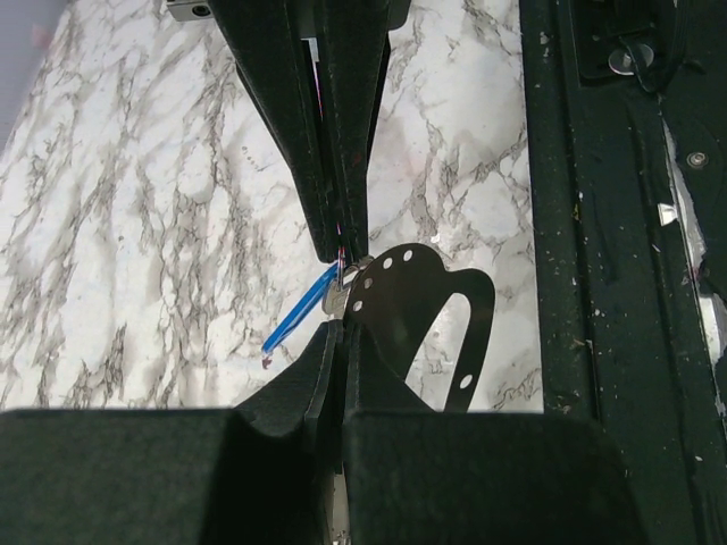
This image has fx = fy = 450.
Looking at this photo, what's the depth of the surface at (181,210)?
18.1 in.
I need to know: is the surface at (587,185) over 7 in from the camera?
Yes.
Work out how far the surface at (567,408) is from the camera's viewpoint.
11.4 in.
Between the surface at (74,292) and the surface at (700,471), which is at greater depth?
The surface at (74,292).
